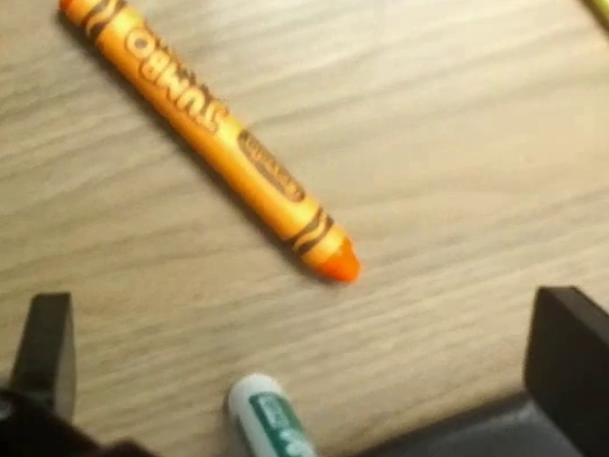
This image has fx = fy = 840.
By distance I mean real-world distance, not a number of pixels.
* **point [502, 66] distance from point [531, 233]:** 5 cm
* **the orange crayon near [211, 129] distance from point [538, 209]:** 11 cm
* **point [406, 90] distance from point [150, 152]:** 8 cm
